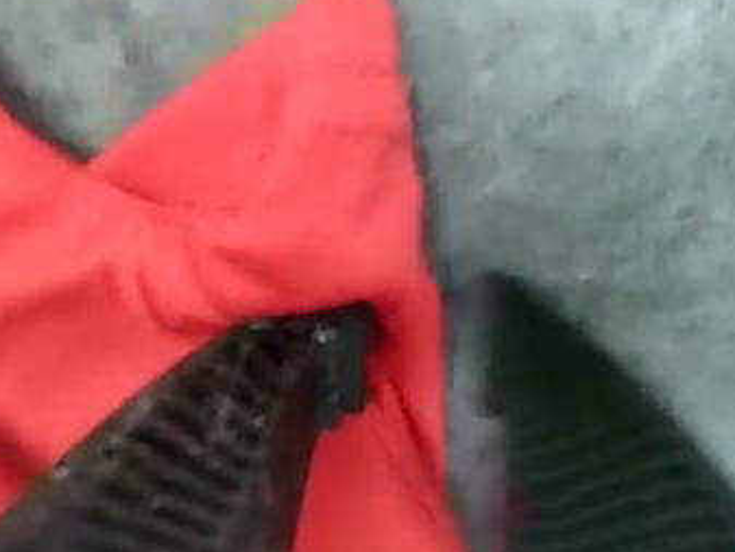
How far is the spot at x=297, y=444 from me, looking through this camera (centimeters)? 11.7 centimeters
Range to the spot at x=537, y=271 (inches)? 5.1 inches
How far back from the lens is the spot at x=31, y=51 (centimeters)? 12.1 centimeters
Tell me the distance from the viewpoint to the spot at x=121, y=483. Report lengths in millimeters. 98 millimeters
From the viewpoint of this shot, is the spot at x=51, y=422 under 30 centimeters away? yes
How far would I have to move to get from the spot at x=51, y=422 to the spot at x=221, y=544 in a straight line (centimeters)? 5.7 centimeters
